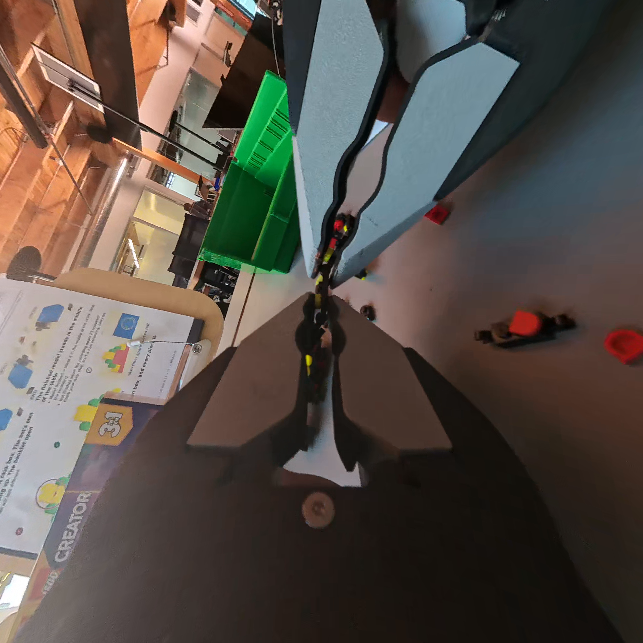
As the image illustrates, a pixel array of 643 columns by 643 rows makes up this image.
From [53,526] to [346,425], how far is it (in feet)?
0.974

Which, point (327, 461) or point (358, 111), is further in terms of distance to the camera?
point (327, 461)

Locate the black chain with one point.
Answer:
(323, 283)

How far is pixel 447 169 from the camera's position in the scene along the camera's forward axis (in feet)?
0.316

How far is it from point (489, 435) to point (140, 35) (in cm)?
793.3

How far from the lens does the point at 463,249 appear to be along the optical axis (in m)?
0.132

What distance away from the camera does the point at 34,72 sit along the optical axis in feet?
12.341

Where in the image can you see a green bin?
(254, 195)

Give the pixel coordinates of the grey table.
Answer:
(521,452)

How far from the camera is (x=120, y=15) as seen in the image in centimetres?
343.5

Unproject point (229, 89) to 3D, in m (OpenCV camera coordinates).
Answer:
(-0.239, -0.604, 0.703)

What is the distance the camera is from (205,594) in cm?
4.0

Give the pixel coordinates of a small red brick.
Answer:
[436,214]

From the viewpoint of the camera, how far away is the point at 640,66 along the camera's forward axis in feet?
0.305

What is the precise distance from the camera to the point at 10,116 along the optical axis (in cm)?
365.6

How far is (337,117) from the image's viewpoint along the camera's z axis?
0.323 feet

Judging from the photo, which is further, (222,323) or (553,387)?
(222,323)

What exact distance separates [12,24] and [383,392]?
599.1 centimetres

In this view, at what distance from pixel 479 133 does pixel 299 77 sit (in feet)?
0.214

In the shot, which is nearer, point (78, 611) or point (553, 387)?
point (78, 611)

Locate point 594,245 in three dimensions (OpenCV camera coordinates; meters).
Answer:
(0.090, -0.025, 0.089)
